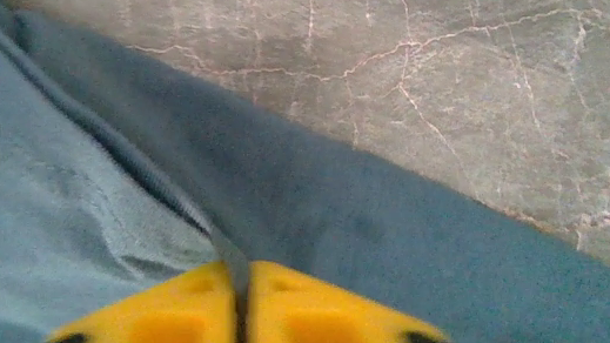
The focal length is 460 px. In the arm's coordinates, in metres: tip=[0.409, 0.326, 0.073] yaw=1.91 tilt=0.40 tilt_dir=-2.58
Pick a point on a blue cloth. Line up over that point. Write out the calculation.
Blue cloth: pixel (52, 172)
Going straight down, the gripper lands at: (258, 215)
Gap right in the image: about -0.061 m
Gap up in the image: about 0.014 m
Image right, in the arm's axes = (cos(yaw), sin(yaw)) = (cos(1.91), sin(1.91)) = (-0.333, 0.943)
Image up, in the arm's axes = (-sin(yaw), cos(yaw)) = (-0.943, -0.333)
Move = gap right * image right + gap up * image up = -0.061 * (-0.333, 0.943) + 0.014 * (-0.943, -0.333) = (0.007, -0.062) m
Goal = tip + move = (0.409, 0.326) + (0.007, -0.062) = (0.416, 0.264) m
Distance to move = sqrt(0.007^2 + (-0.062)^2) = 0.062 m
Lined up before the move (within 0.02 m)? 0.062 >= 0.02, so no
